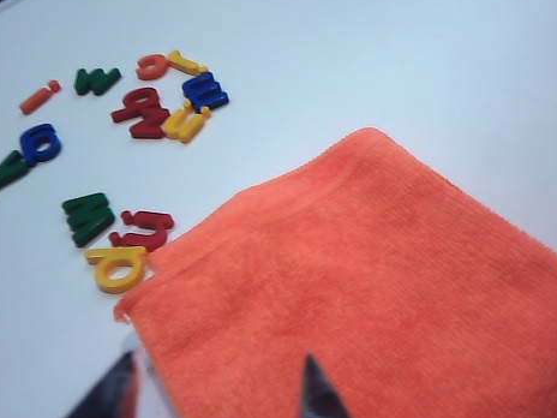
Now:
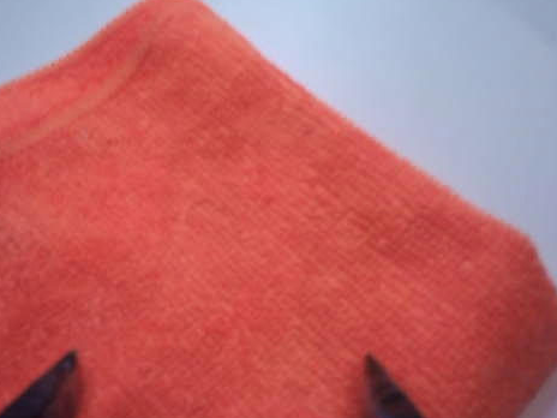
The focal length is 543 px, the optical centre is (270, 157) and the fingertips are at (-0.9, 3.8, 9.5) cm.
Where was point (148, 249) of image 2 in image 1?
[364, 276]
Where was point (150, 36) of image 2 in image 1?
[361, 155]
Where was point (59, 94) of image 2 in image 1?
[301, 186]
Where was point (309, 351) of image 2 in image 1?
[464, 334]
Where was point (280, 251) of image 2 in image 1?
[444, 281]
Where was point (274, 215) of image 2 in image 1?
[440, 261]
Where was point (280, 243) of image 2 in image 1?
[444, 276]
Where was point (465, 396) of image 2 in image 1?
out of view
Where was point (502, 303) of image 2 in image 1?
out of view
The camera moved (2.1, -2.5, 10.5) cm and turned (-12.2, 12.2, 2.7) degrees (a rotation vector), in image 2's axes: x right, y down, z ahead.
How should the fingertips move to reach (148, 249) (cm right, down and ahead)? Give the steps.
In image 1: (364, 276)
Lens distortion: small
Without the rotation = (364, 276) rotated by (12.2, -12.2, -2.7) degrees = (249, 156)
Parallax in x = 249 - 148 = 101 px
Pixels from centre = 249 - 270 = -21 px
Depth = (focal length · move right - pixels from centre · move ahead) / parallax = (543 · 2.1 - (-21) · 10.5) / 101 = (1140.3 - (-220.5)) / 101 = 1360.8 / 101 = 13.5 cm
Right of the camera = (x - centre x) · depth / focal length = (148 - 270) · 13.5 / 543 = -3.0 cm
Down from the camera = (y - centre y) · depth / focal length = (249 - 157) · 13.5 / 543 = 2.3 cm
Offset = (right, down, depth) - fingertips = (-3.0, 2.3, 13.5) - (-0.9, 3.8, 9.5) = (-2.1, -1.5, 4.0) cm
Would the fingertips close on that exact spot? no
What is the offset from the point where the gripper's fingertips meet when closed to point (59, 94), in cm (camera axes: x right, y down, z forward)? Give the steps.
In image 1: (301, 186)
Lens distortion: small
Without the rotation = (301, 186) rotated by (12.2, -12.2, -2.7) degrees = (183, 70)
Parallax in x = 183 - 59 = 124 px
Pixels from centre = 183 - 270 = -87 px
Depth = (focal length · move right - pixels from centre · move ahead) / parallax = (543 · 2.1 - (-87) · 10.5) / 124 = (1140.3 - (-913.5)) / 124 = 2053.8 / 124 = 16.6 cm
Right of the camera = (x - centre x) · depth / focal length = (59 - 270) · 16.6 / 543 = -6.5 cm
Down from the camera = (y - centre y) · depth / focal length = (94 - 157) · 16.6 / 543 = -1.9 cm
Offset = (right, down, depth) - fingertips = (-6.5, -1.9, 16.6) - (-0.9, 3.8, 9.5) = (-5.6, -5.7, 7.1) cm
Would the fingertips close on that exact spot? no
